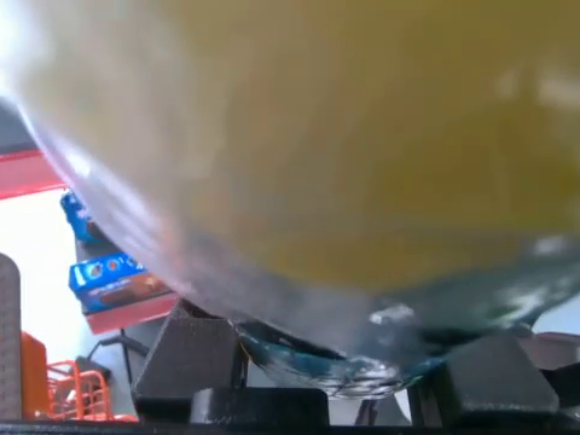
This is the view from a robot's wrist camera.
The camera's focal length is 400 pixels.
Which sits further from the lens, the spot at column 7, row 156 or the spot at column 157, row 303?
That would be the spot at column 157, row 303.
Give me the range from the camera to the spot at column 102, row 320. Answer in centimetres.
About 61.5cm from the camera.
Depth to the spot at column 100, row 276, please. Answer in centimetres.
Looks like 57.3cm.
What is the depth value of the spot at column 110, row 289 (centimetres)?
The camera is 57.9cm from the spot at column 110, row 289.
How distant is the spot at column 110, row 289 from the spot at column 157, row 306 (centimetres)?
Looks like 9.5cm.
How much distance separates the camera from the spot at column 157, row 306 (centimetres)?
The spot at column 157, row 306 sits about 65.2cm away.
